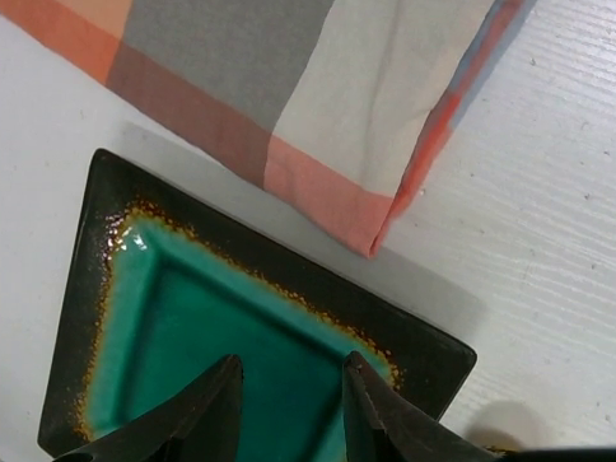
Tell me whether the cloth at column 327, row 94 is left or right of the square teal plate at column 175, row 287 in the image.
Right.
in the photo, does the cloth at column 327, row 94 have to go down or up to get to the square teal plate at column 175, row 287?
Down.
